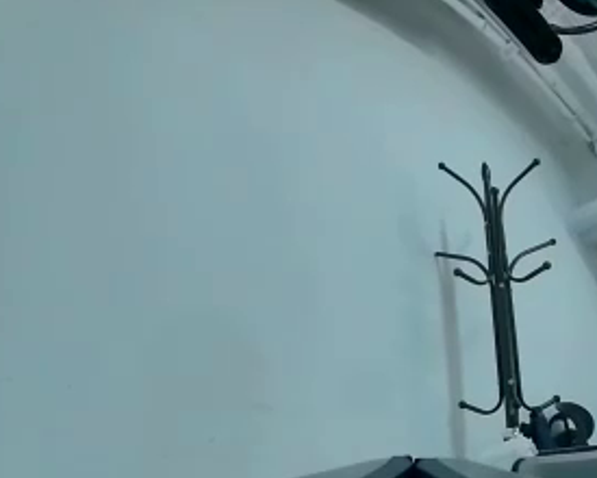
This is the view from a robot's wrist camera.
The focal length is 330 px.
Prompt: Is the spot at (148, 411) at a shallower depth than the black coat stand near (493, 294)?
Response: yes

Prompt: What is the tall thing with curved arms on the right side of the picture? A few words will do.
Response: A black coat stand

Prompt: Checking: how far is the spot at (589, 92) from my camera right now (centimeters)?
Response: 138.7 centimeters

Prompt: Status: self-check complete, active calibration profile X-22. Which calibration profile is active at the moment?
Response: The active calibration profile is X-22.

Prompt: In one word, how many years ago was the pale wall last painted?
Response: Unknown

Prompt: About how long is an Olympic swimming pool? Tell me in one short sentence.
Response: An Olympic swimming pool is 50 metres long.

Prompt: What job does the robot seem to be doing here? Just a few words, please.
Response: No clear task visible

